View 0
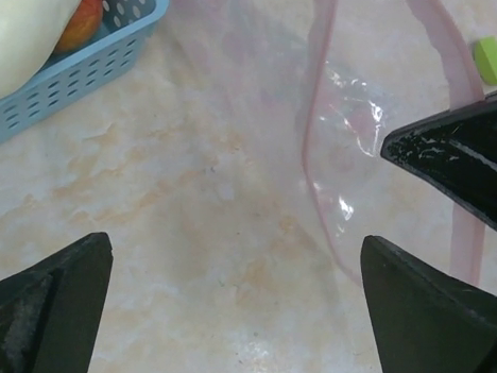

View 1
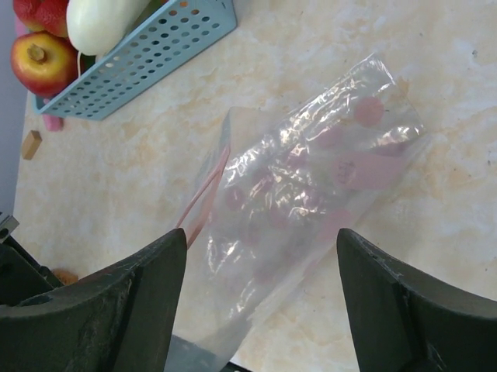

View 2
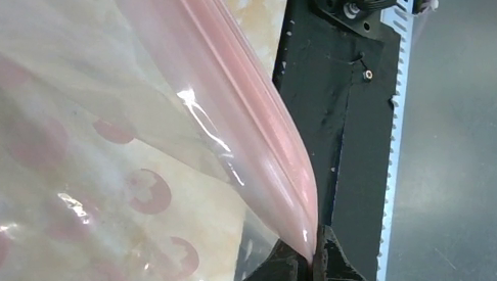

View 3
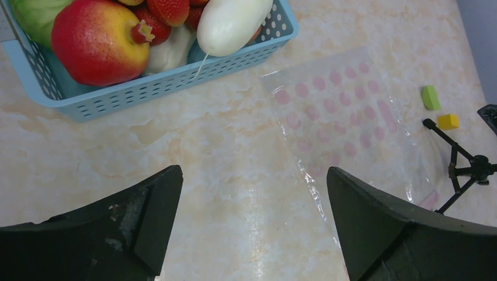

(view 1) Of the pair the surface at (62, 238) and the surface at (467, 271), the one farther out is the surface at (62, 238).
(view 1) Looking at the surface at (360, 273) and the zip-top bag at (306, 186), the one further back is the zip-top bag at (306, 186).
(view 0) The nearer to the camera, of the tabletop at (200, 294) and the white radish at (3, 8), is the white radish.
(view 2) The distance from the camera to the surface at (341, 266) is 9.9 cm.
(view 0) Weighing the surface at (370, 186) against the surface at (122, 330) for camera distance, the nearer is the surface at (122, 330).
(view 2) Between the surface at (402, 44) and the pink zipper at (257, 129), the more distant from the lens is the surface at (402, 44).
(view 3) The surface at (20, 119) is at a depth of 26.5 cm.
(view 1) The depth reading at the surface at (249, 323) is 33.8 cm.
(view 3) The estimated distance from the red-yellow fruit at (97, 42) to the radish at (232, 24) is 11.7 cm.
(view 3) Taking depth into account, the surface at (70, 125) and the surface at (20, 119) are 4.4 cm apart.
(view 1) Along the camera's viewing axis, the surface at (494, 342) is 4.6 cm out.
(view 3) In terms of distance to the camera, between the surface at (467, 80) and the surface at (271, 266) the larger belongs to the surface at (467, 80).
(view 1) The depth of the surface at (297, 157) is 32.0 cm.
